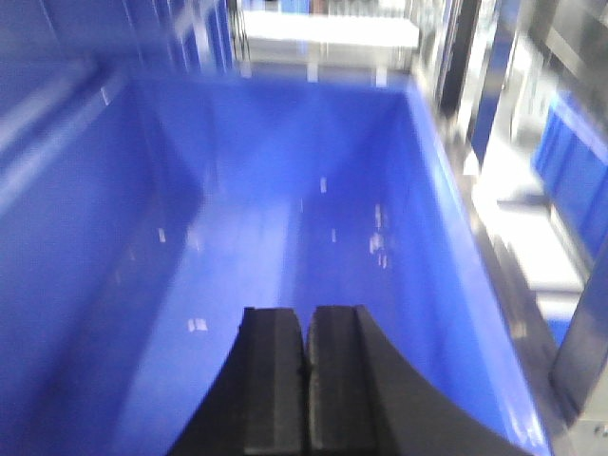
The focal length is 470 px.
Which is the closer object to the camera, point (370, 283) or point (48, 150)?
point (48, 150)

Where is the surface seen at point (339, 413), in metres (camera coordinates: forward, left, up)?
(0.079, -0.006, -0.034)

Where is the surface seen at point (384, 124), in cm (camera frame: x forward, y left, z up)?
(56.9, -9.8, 10.4)

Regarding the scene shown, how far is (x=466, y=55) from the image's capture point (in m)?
0.844

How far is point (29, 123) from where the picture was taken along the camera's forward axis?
447 mm

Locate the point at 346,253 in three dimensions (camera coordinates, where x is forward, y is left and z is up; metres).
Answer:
(0.559, -0.051, -0.050)

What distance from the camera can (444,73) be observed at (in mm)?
857

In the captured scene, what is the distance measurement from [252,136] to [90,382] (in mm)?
324

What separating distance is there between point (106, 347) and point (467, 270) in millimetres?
333

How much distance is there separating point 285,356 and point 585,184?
36.03 inches

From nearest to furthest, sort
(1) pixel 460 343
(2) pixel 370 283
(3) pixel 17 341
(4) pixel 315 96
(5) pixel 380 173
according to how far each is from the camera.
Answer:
(1) pixel 460 343
(3) pixel 17 341
(2) pixel 370 283
(4) pixel 315 96
(5) pixel 380 173

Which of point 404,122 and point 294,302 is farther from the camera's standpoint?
point 404,122

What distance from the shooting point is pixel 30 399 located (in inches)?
14.96

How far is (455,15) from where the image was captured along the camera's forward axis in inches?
31.99

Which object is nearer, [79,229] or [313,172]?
[79,229]

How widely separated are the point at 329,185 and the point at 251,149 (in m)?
0.112

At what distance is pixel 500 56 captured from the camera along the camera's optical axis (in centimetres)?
82.3

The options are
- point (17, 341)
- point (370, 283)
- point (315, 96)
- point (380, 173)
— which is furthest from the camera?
point (380, 173)

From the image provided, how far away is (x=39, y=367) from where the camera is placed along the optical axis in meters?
0.390

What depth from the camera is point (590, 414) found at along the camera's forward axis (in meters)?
0.360

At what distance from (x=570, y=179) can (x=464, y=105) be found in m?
0.244

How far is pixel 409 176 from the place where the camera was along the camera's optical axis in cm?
47.5
